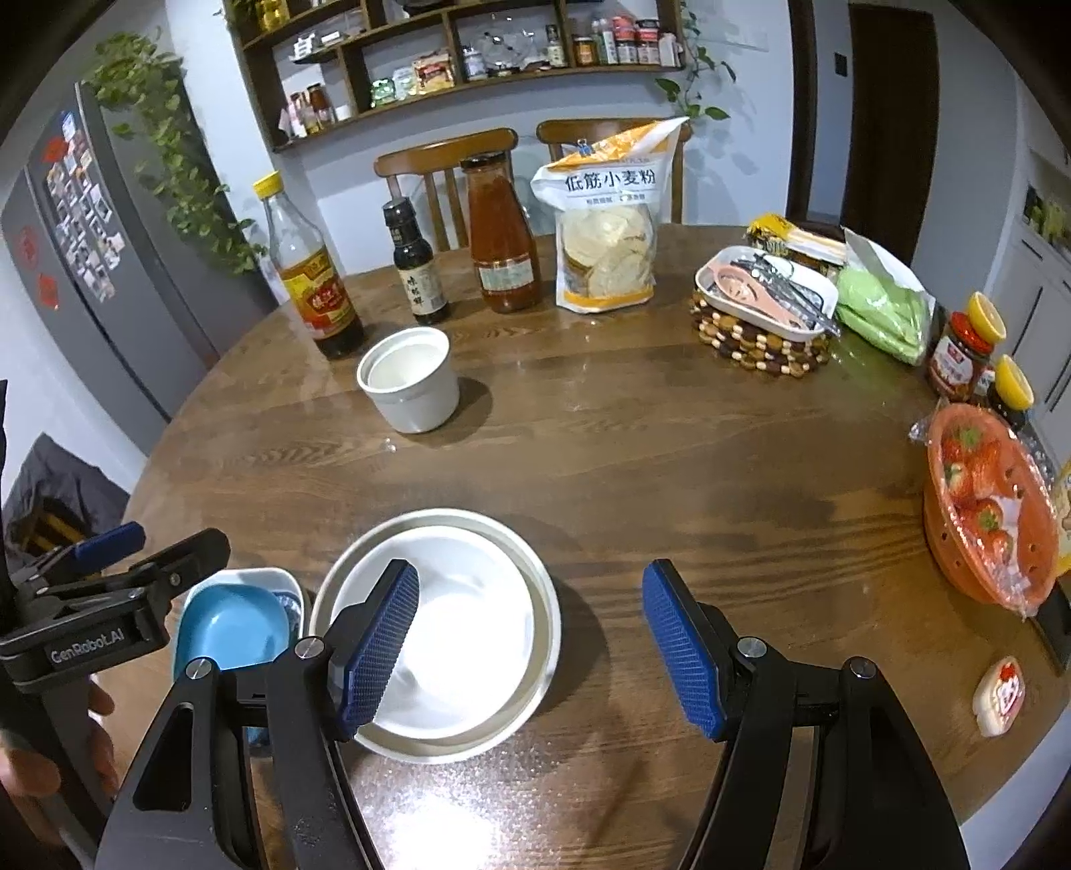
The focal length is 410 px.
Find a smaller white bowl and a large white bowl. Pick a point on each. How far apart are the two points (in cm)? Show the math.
Smaller white bowl: at (388, 367), depth: about 35.1 cm
Large white bowl: at (422, 750), depth: about 15.2 cm
Gap across the image: about 23.2 cm
Depth gap = 35.1 - 15.2 = 19.9 cm
Distance = sqrt(gap across the image^2 + depth gap^2) = sqrt(23.2^2 + 19.9^2) = 30.6 cm
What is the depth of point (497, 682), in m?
0.21
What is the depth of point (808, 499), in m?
0.26
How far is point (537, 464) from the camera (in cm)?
31.4
